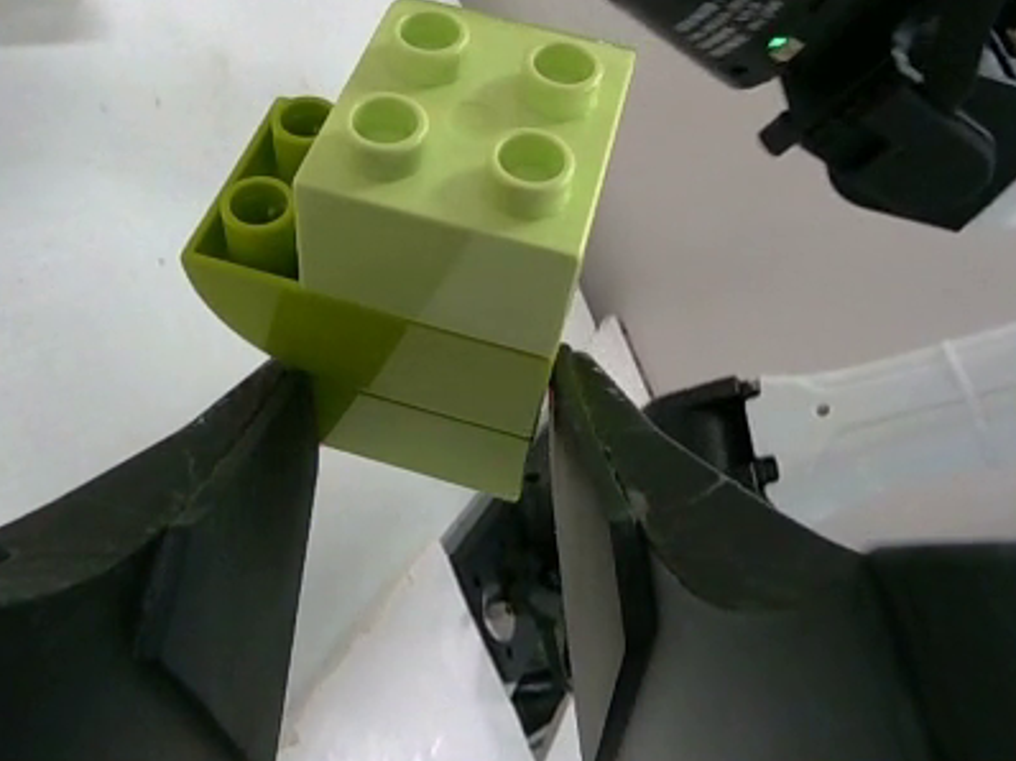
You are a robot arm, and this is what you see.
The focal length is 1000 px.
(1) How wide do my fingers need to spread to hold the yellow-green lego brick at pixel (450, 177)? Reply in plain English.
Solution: I'd put it at 3 cm.
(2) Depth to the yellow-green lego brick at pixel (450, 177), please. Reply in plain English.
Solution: 11 cm, roughly.
